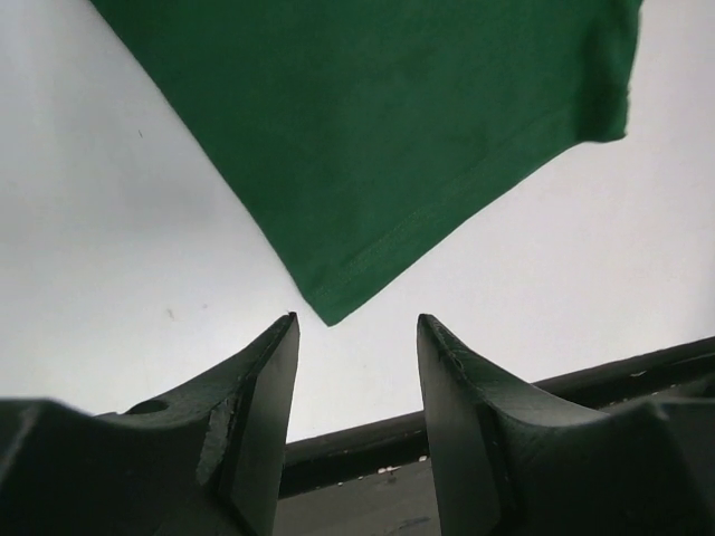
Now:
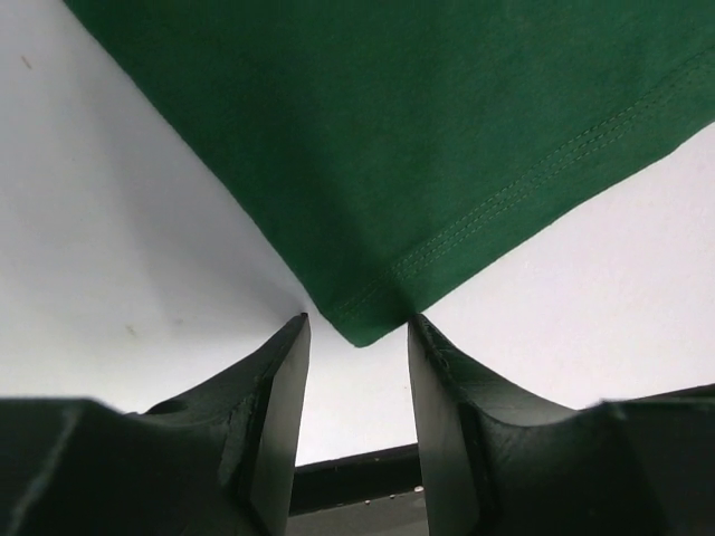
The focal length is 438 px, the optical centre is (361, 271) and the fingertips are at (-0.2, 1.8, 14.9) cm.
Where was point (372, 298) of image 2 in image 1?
[339, 285]
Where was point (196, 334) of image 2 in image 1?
[217, 316]
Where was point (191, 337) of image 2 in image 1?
[214, 319]
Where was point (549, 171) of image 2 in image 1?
[444, 198]
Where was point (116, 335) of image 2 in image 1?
[158, 318]
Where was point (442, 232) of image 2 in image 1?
[382, 238]
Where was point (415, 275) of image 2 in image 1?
[366, 268]
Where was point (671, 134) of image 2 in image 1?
[512, 175]
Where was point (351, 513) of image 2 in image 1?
[326, 496]
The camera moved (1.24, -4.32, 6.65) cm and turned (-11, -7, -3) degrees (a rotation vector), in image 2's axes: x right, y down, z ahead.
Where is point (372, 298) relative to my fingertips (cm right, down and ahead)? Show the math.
Same point in image 1: (339, 285)
Lens distortion: small
With the camera's turn undone = (339, 285) rotated by (11, 7, 3) degrees = (394, 200)
Parallax in y = 200 − 298 = -98 px
Pixels from centre = 200 − 271 = -71 px
Depth = (focal length × move down − pixels from centre × move ahead) ÷ parallax = (438 × (-4.32) − (-71) × 6.65) ÷ (-98) = (-1892.16 − (-472.15)) ÷ (-98) = -1420.01 ÷ (-98) = 14.5 cm
Right of the camera = (x − centre x) × depth ÷ focal length = (372 − 361) × 14.5 ÷ 438 = 0.4 cm
Down from the camera = (y − centre y) × depth ÷ focal length = (298 − 271) × 14.5 ÷ 438 = 0.9 cm
Offset = (right, down, depth) − fingertips = (0.4, 0.9, 14.5) − (-0.2, 1.8, 14.9) = (0.6, -0.9, -0.4) cm
Would closing now pinch that exact spot? yes
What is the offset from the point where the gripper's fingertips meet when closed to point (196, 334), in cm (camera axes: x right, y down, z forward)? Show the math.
Same point in image 1: (217, 316)
Lens distortion: small
With the camera's turn undone = (217, 316) rotated by (11, 7, 3) degrees = (274, 225)
Parallax in y = 225 − 334 = -109 px
Pixels from centre = 225 − 271 = -46 px
Depth = (focal length × move down − pixels from centre × move ahead) ÷ parallax = (438 × (-4.32) − (-46) × 6.65) ÷ (-109) = (-1892.16 − (-305.9)) ÷ (-109) = -1586.26 ÷ (-109) = 14.6 cm
Right of the camera = (x − centre x) × depth ÷ focal length = (196 − 361) × 14.6 ÷ 438 = -5.5 cm
Down from the camera = (y − centre y) × depth ÷ focal length = (334 − 271) × 14.6 ÷ 438 = 2.1 cm
Offset = (right, down, depth) − fingertips = (-5.5, 2.1, 14.6) − (-0.2, 1.8, 14.9) = (-5.3, 0.3, -0.3) cm
Would closing now pinch that exact spot? no
